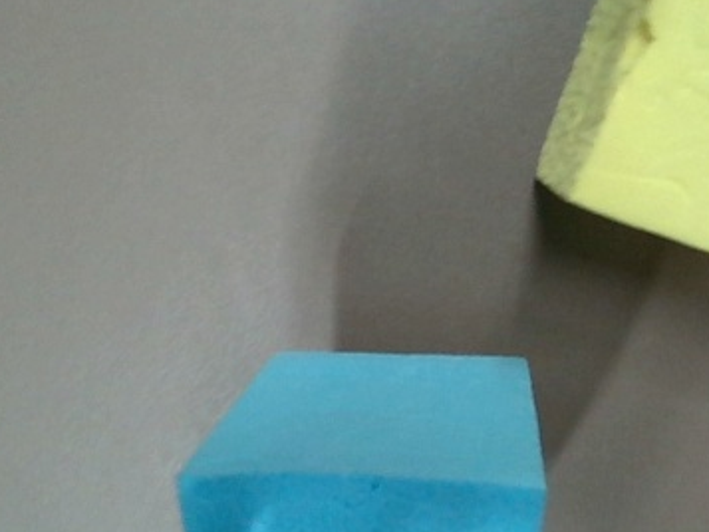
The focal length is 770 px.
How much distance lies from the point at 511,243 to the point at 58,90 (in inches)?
4.81

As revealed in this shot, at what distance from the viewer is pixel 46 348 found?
0.723 feet

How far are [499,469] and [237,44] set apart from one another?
0.417 ft

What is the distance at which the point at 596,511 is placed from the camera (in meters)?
0.21

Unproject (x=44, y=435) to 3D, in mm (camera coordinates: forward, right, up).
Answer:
(226, -88, -49)

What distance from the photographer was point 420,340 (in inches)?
8.09

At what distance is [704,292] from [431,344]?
0.238ft

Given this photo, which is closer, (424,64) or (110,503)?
(424,64)

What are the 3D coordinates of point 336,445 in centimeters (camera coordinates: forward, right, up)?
(12.9, -0.3, -3.0)

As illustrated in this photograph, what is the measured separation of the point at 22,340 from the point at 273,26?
0.11 meters

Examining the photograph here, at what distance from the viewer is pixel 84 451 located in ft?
0.74

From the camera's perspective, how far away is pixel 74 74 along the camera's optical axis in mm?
204

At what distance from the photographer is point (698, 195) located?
13.3 centimetres

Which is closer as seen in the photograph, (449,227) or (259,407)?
(259,407)

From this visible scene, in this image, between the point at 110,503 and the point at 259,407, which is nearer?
the point at 259,407

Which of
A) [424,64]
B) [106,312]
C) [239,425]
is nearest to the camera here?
[239,425]

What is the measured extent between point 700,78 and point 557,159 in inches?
1.53

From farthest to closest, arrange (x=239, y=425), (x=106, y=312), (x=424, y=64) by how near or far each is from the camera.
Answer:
1. (x=106, y=312)
2. (x=424, y=64)
3. (x=239, y=425)

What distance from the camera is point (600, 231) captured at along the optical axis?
19.4cm

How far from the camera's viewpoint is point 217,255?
0.684 ft

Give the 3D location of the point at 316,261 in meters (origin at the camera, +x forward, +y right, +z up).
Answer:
(0.205, -0.010, 0.001)

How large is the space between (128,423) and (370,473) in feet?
0.40

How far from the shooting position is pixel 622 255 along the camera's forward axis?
0.19 meters
